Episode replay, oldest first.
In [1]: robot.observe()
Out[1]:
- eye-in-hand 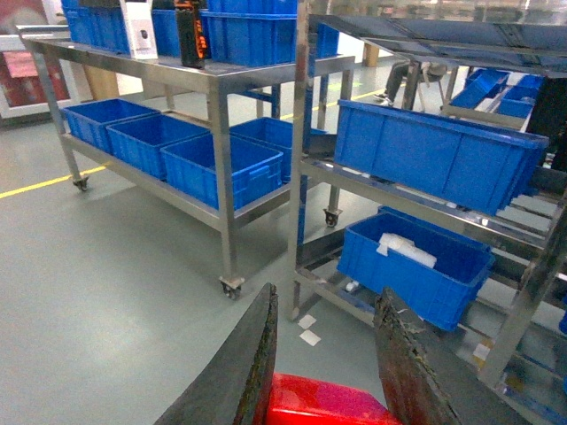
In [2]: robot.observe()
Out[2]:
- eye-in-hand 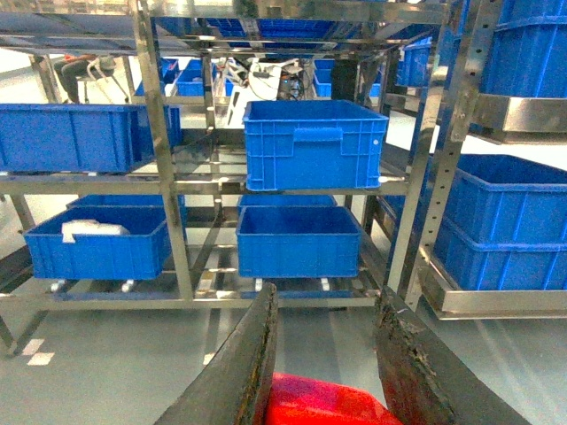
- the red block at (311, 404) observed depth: 8.0cm
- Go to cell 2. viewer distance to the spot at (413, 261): 112.5cm
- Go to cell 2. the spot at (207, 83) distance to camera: 147.9cm
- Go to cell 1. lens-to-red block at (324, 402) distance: 8.1cm
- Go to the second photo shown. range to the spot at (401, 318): 8.2cm
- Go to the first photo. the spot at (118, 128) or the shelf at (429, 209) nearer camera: the shelf at (429, 209)
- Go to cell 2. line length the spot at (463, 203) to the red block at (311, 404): 112.3cm
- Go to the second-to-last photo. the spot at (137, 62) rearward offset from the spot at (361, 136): 30.3cm
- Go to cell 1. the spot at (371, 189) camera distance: 92.2cm
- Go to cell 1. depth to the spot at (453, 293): 101.0cm
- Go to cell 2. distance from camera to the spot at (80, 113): 91.0cm
